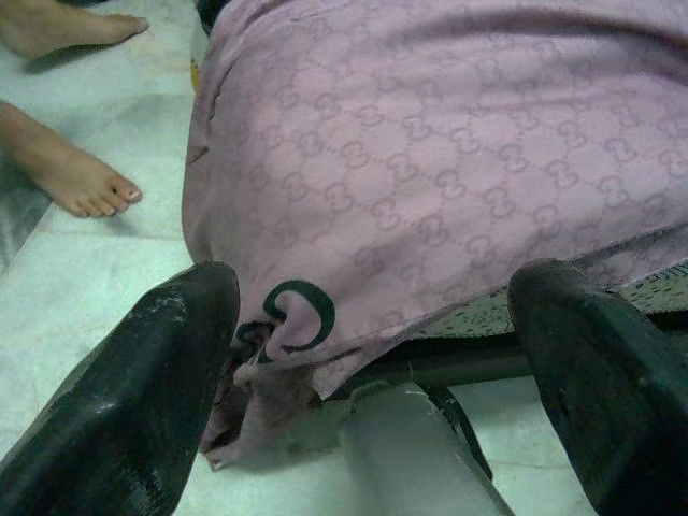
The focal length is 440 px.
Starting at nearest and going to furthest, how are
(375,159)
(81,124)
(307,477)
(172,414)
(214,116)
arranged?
(172,414) < (375,159) < (214,116) < (307,477) < (81,124)

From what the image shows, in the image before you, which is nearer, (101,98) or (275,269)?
(275,269)

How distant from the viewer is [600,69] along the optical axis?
0.736 ft

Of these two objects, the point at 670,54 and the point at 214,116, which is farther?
the point at 214,116

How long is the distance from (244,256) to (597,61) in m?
0.21

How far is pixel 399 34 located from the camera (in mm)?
238

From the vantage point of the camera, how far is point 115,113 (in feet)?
2.71

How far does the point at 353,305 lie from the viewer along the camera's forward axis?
0.21 metres

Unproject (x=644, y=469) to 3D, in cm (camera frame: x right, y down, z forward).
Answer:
(3.9, 2.8, 5.8)

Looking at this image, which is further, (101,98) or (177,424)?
(101,98)

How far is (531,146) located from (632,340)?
0.17m

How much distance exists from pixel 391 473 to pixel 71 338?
0.59 meters

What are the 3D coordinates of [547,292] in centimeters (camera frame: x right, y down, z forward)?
(3.8, 0.7, 8.4)

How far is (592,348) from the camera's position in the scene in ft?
0.22

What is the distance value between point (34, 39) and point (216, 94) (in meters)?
0.76

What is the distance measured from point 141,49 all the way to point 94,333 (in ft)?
1.95

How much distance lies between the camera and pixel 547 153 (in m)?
0.21

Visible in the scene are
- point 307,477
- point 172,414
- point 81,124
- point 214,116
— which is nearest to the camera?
point 172,414

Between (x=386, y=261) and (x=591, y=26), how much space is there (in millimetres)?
168

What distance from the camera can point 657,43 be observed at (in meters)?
0.23

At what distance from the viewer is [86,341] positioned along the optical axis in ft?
2.07

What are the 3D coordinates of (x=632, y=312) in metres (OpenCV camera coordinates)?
(0.044, 0.008, 0.068)

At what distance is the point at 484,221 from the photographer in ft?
0.66
